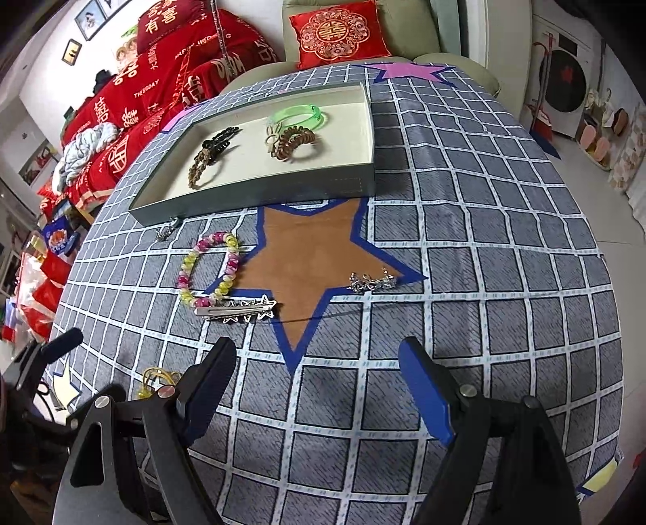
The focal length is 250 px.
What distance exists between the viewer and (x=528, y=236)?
15.0 centimetres

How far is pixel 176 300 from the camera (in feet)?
0.649

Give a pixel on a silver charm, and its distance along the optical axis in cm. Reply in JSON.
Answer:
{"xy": [166, 232], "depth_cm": 24.6}

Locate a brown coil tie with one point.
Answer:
(297, 140)

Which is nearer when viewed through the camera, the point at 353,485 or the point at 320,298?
the point at 353,485

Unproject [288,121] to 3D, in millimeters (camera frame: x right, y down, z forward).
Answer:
(-39, -218, 300)

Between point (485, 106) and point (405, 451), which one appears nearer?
point (405, 451)

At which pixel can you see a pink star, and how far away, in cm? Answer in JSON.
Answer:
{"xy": [407, 70], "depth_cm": 35.8}

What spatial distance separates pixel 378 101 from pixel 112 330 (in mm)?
460

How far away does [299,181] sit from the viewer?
193 mm

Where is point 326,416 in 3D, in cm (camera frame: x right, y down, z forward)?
(0.6, 8.3, 13.1)

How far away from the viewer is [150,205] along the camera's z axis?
0.748 ft

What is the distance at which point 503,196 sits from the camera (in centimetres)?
17.3

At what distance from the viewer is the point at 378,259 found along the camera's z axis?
0.173 meters

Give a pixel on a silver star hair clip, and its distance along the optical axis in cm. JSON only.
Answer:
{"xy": [238, 310], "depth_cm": 17.3}

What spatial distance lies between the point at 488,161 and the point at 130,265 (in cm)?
42.8

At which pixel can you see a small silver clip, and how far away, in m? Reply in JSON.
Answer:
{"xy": [371, 282], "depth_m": 0.164}

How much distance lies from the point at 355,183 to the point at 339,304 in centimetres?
9.9

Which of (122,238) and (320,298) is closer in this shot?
(320,298)

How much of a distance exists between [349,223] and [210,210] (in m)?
0.146

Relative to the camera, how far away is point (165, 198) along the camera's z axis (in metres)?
0.285

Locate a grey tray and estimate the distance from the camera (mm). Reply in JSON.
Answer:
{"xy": [259, 200], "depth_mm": 218}

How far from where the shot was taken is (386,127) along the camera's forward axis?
252 millimetres
